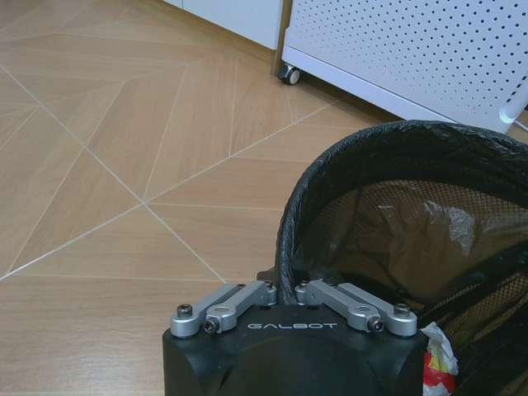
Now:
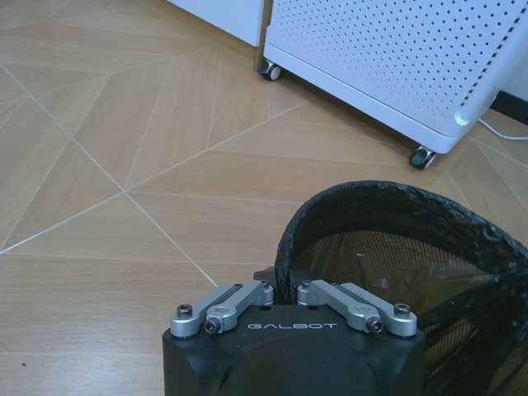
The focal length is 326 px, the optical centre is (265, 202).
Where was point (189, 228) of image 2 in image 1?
[215, 243]
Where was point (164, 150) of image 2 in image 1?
[184, 158]
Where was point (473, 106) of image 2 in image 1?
[520, 102]
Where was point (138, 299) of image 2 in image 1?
[163, 325]
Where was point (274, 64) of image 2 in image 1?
[293, 68]
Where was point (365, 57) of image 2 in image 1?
[396, 55]
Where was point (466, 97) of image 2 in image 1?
[513, 92]
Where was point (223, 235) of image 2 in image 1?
[254, 249]
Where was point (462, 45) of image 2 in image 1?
[510, 35]
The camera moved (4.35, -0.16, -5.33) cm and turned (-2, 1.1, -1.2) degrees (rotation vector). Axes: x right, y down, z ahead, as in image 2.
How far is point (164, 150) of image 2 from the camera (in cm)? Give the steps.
Match in image 1: (184, 158)
Lens distortion: small
Corrected for the turn = (184, 158) rotated by (2, -1.1, 1.2) degrees = (178, 144)
Disparity in x = 178 - 164 = 14 px
Pixels from centre = 178 - 265 = -87 px
Depth = (focal length * move right - pixels from centre * move ahead) / disparity = (326 * 4.35 - (-87) * (-5.33)) / 14 = (1418.1 - 463.71) / 14 = 954.39 / 14 = 68.2 cm
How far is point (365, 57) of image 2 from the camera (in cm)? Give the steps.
Match in image 1: (396, 55)
Lens distortion: small
Corrected for the turn = (396, 55) rotated by (2, -1.1, 1.2) degrees = (394, 45)
Disparity in x = 394 - 365 = 29 px
Pixels from centre = 394 - 265 = 129 px
Depth = (focal length * move right - pixels from centre * move ahead) / disparity = (326 * 4.35 - 129 * (-5.33)) / 29 = (1418.1 - (-687.57)) / 29 = 2105.67 / 29 = 72.6 cm
